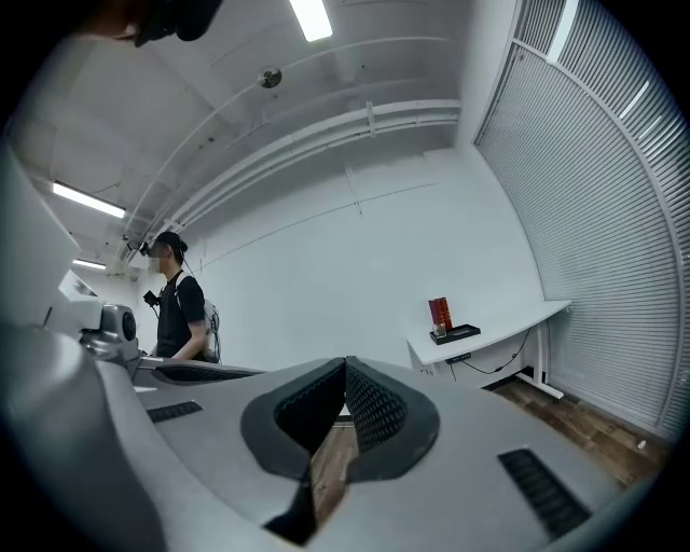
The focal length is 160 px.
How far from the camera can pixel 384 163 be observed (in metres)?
1.584

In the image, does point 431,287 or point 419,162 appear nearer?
point 431,287

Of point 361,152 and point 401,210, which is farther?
point 361,152

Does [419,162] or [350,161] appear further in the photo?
[350,161]

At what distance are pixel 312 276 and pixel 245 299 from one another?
898 mm

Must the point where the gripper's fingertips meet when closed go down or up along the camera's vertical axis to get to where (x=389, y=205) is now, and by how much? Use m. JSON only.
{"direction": "up", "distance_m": 0.744}

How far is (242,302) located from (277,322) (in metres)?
0.564

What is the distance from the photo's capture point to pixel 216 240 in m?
1.991

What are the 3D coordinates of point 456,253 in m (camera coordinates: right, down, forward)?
(1.002, -0.196, 1.297)

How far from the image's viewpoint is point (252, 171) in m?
1.445

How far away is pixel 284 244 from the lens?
5.547ft

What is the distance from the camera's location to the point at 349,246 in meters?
1.524

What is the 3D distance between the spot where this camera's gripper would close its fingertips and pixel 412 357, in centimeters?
143.6

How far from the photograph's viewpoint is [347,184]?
1633 millimetres

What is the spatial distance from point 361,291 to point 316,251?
59.7 cm

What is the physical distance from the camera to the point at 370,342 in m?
1.360

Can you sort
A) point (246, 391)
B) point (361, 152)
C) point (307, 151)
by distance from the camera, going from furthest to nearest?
1. point (361, 152)
2. point (307, 151)
3. point (246, 391)

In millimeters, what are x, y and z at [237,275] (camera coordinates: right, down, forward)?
(-1325, -2, 1790)

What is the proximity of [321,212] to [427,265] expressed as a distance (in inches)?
46.05

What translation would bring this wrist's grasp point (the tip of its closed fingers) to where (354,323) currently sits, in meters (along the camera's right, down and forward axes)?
(0.084, 0.379, 1.308)

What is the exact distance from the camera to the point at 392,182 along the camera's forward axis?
5.004ft

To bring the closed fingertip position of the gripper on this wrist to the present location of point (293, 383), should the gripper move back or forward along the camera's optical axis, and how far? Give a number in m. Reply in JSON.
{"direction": "back", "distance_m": 0.039}

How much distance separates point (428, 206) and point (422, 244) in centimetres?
40.4

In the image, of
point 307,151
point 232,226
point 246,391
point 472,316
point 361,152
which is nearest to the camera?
point 246,391

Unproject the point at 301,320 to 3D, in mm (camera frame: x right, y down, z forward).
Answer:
(-431, 441, 1526)

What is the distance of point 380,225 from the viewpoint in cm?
148.9

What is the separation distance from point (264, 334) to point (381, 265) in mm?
1405
